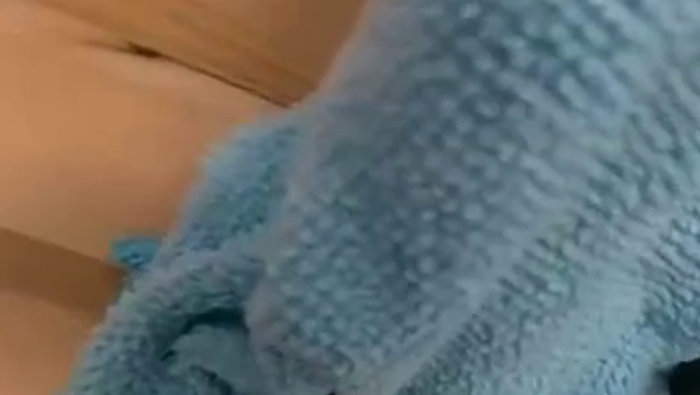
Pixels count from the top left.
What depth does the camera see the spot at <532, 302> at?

Roughly 8.1 centimetres.

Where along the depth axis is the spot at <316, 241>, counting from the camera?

Roughly 7.8 centimetres.

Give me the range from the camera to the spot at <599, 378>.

Roughly 9.2 centimetres.

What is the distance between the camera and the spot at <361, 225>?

Roughly 7.8 centimetres.

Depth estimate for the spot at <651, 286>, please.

Roughly 8.4 centimetres.

